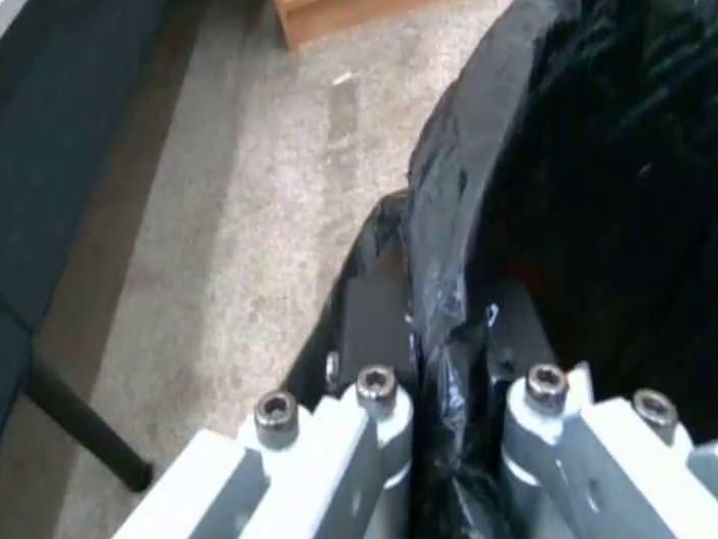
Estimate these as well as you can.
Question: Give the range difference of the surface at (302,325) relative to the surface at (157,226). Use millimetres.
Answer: -171 mm

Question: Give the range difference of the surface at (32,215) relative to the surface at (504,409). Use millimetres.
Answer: 327 mm

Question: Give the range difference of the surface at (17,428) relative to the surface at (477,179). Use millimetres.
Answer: 522 mm

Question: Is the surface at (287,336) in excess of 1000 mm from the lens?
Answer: no

